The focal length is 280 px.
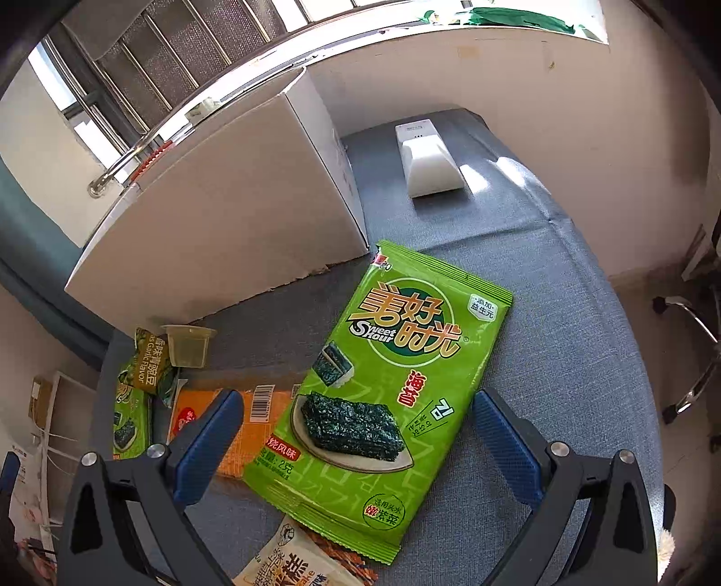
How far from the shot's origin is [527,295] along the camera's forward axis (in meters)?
0.13

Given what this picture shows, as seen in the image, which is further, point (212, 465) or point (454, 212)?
point (454, 212)

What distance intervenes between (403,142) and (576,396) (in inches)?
9.47

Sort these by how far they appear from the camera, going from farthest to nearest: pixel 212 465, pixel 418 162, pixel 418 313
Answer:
pixel 418 162 → pixel 418 313 → pixel 212 465

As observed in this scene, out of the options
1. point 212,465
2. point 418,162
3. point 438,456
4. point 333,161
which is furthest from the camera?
point 418,162

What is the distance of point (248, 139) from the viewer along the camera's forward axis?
110 mm

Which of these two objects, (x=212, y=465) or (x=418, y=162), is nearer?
(x=212, y=465)

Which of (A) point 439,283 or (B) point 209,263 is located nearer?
(A) point 439,283

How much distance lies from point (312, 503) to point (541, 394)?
0.375 ft

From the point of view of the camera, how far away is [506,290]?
132 mm

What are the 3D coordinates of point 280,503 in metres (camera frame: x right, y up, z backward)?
(-0.033, -0.086, -0.100)

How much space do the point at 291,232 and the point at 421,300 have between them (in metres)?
0.09

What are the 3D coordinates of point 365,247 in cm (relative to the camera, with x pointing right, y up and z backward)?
(0.7, 4.4, -18.4)

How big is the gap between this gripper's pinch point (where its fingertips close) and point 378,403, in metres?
0.02

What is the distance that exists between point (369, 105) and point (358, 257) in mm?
258

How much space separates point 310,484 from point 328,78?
1.321ft

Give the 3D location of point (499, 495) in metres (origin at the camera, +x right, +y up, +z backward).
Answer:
(0.063, -0.080, -0.090)

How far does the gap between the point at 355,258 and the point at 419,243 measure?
1.79 inches

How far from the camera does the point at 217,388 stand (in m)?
0.17

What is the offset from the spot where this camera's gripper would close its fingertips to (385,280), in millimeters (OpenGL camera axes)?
(14, 52, -7)

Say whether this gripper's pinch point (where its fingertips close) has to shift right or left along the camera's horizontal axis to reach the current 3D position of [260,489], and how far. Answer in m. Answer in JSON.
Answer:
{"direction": "left", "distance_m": 0.045}

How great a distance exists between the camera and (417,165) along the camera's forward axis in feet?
0.62

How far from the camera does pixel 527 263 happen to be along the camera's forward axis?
0.14 metres

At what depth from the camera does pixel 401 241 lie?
0.605ft

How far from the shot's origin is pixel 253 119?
10.1 centimetres

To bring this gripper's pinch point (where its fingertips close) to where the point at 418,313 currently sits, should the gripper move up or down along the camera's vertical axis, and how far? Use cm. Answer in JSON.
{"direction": "up", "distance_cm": 3.6}

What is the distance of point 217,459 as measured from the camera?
80 millimetres
